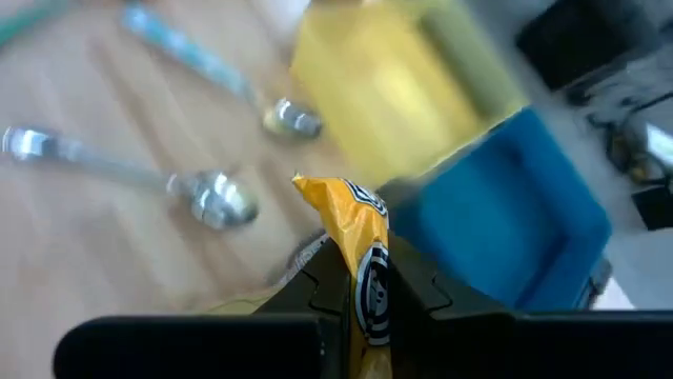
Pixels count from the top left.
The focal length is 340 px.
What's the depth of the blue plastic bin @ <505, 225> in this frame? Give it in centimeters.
42.1 cm
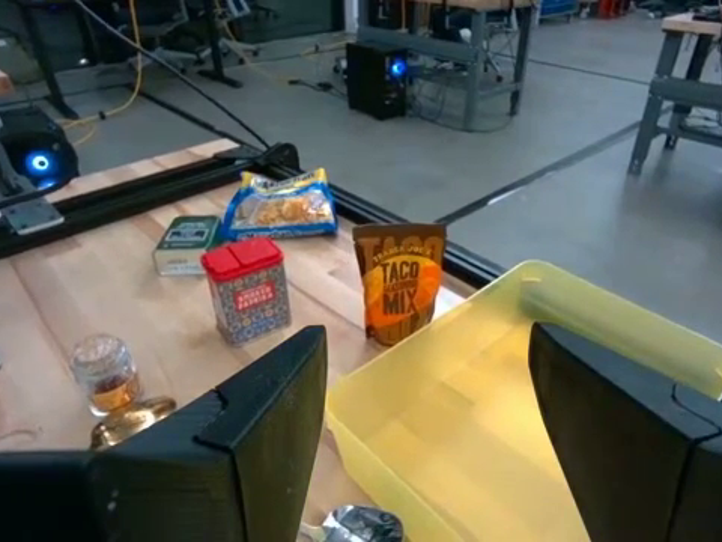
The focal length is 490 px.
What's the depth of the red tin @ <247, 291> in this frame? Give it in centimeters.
43.7 cm
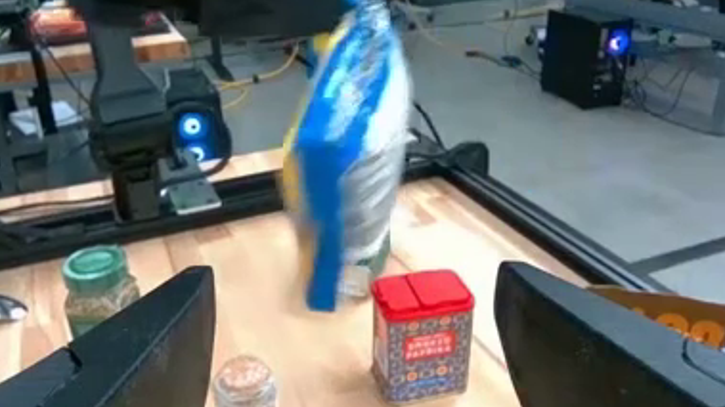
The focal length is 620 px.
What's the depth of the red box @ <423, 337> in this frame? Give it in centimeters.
43.1 cm
